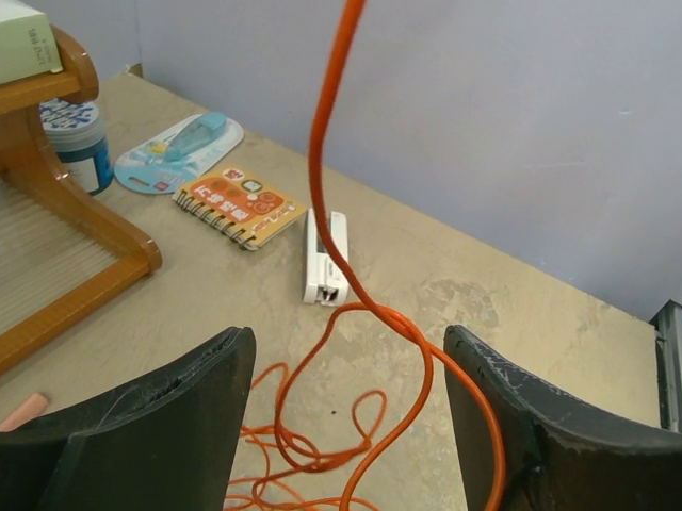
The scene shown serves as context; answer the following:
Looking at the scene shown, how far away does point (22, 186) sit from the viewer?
416 mm

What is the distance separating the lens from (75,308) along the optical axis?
0.328 metres

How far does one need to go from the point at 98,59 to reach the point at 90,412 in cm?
62.3

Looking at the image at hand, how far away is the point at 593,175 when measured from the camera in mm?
459

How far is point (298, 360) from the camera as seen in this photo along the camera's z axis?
36.2cm

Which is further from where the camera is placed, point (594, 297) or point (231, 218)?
point (594, 297)

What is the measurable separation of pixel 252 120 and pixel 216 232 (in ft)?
0.761

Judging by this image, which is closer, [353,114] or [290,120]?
[353,114]

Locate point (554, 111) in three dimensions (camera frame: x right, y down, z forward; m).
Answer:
(0.212, -0.143, 0.440)

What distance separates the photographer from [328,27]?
1.619ft

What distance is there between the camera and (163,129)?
536 millimetres

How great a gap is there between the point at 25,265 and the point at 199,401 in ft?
1.144

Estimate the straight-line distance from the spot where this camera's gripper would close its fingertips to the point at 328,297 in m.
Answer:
0.252

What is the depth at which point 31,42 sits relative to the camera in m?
0.264

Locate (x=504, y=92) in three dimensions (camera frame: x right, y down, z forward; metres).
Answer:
(0.166, -0.165, 0.452)

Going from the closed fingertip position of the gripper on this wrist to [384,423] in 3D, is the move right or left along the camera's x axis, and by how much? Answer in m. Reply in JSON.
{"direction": "right", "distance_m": 0.030}

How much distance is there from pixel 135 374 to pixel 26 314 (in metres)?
0.095

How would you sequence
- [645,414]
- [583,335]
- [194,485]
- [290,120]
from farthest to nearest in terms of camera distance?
[290,120] → [583,335] → [645,414] → [194,485]

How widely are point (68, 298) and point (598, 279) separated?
52.8 centimetres

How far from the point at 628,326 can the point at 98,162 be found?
54.8cm

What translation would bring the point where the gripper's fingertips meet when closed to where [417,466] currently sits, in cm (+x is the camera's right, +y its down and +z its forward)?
(5.2, 12.4, 17.1)

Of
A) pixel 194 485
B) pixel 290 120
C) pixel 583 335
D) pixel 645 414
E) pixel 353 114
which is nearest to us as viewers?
pixel 194 485

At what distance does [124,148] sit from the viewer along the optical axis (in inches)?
19.54

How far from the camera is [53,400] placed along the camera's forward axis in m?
0.306

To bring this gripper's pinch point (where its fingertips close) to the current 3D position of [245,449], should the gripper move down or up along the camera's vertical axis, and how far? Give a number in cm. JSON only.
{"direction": "down", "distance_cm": 10.3}

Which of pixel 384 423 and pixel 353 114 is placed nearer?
pixel 384 423

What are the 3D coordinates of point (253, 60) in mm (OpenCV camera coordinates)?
(-105, -235, 560)
